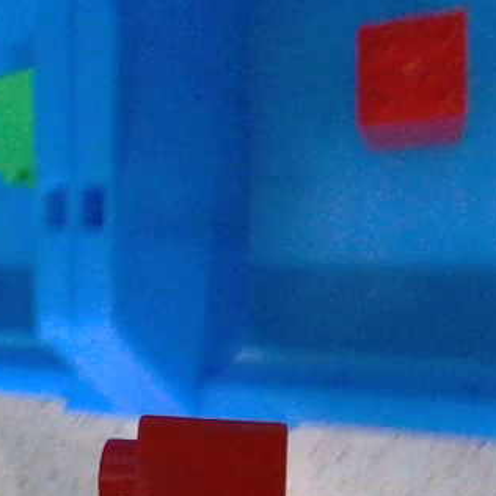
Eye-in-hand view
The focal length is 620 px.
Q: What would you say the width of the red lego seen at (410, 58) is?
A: 0.031 meters.
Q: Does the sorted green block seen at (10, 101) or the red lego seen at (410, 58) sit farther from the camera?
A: The sorted green block.
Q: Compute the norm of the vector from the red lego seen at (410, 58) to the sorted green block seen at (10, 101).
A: 0.153 meters.
